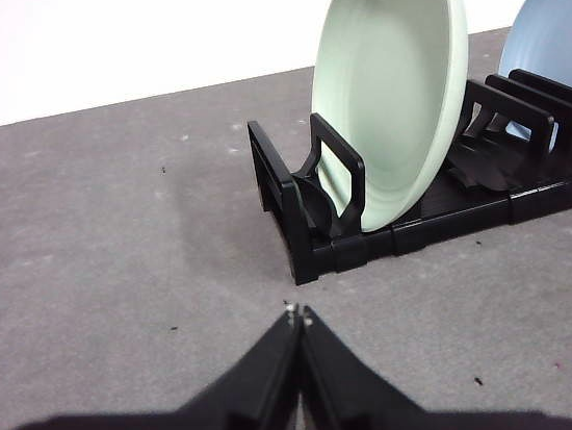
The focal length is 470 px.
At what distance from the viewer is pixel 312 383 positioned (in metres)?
0.10

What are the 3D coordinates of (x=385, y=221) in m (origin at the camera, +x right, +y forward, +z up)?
(0.066, 0.310, -0.004)

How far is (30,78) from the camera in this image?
69.1cm

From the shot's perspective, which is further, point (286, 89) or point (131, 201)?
point (286, 89)

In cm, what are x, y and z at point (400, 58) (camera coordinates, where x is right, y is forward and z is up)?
(8.0, 32.9, 10.8)

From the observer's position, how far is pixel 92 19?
67.3 centimetres

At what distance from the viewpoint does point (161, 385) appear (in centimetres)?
26.9

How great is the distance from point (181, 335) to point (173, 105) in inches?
18.25

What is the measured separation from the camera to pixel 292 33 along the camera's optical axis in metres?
0.75

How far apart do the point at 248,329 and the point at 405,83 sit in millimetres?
194

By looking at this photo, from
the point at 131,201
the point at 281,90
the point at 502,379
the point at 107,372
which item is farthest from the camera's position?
the point at 281,90

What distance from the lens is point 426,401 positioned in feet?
0.78

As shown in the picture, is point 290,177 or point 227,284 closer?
point 290,177

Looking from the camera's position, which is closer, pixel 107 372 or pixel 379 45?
pixel 107 372

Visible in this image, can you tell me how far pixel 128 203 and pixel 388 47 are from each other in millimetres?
275

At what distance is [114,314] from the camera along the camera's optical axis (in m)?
0.32

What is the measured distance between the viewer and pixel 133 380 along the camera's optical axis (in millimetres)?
274

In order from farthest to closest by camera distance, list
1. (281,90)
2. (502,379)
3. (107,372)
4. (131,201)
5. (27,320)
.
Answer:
(281,90)
(131,201)
(27,320)
(107,372)
(502,379)

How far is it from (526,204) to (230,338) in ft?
0.77

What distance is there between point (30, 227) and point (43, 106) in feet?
1.13

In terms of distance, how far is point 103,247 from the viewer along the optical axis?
39.6cm

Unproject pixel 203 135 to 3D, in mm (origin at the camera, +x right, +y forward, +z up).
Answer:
(-100, 578, 96)

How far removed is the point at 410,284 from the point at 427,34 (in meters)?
0.16
